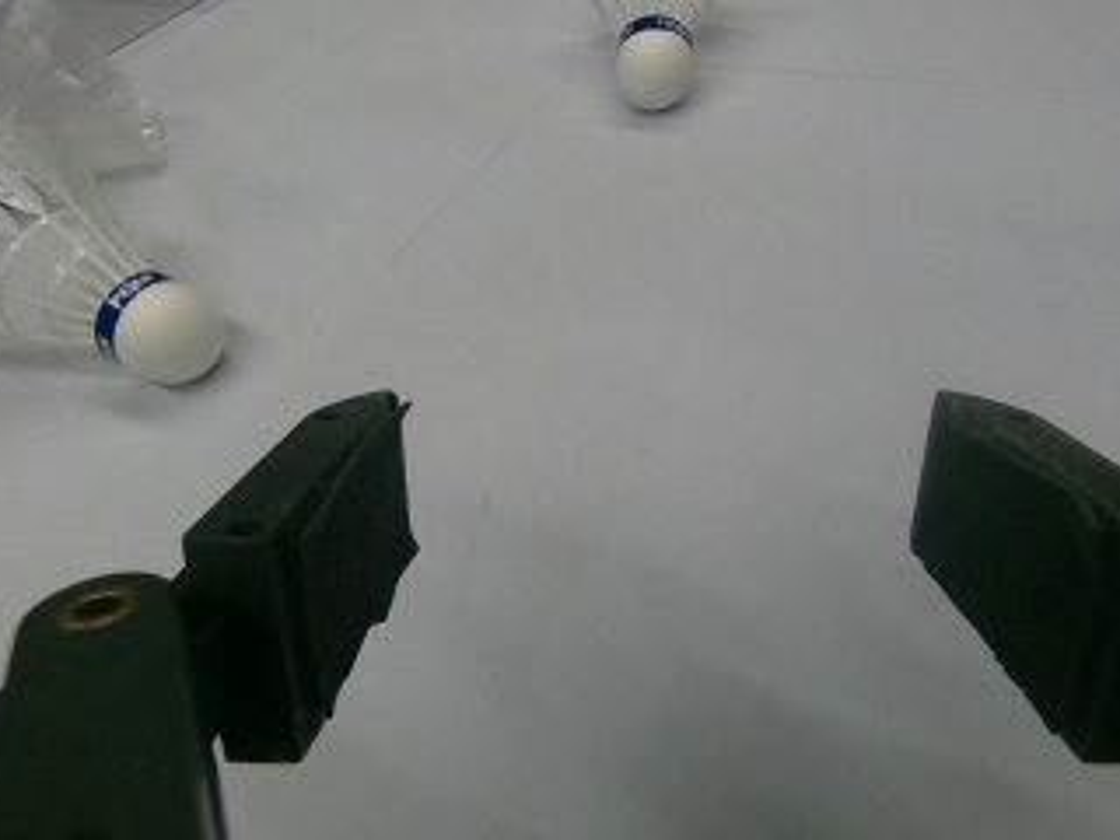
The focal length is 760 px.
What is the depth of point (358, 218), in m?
0.240
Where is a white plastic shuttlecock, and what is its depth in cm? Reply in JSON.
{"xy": [22, 274], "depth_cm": 18.4}
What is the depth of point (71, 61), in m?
0.267
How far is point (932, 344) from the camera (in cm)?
17.4
